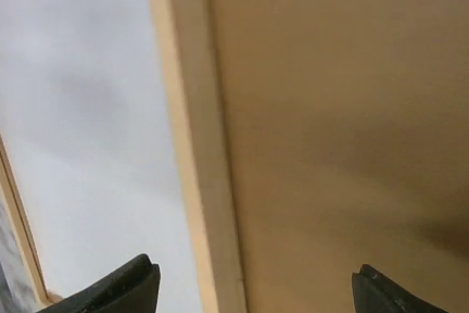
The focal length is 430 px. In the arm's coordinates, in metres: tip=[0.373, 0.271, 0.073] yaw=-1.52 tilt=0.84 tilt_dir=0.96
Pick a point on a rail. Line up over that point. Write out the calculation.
Rail: at (224, 271)
Going straight down, the gripper lands at: (341, 225)
Error right in the picture ≈ -0.067 m
Error up in the picture ≈ -0.043 m
Picture right, in the arm's axes = (cos(yaw), sin(yaw)) = (cos(-1.52), sin(-1.52)) = (0.051, -0.999)
Picture up, in the arm's axes = (-sin(yaw), cos(yaw)) = (0.999, 0.051)
Move = error right * picture right + error up * picture up = -0.067 * (0.051, -0.999) + (-0.043) * (0.999, 0.051) = (-0.046, 0.065) m
New position = tip + move = (0.373, 0.271) + (-0.046, 0.065) = (0.327, 0.336) m
Length of the move = sqrt((-0.046)^2 + 0.065^2) = 0.080 m
Already lined up (within 0.02 m)? 0.080 >= 0.02, so no
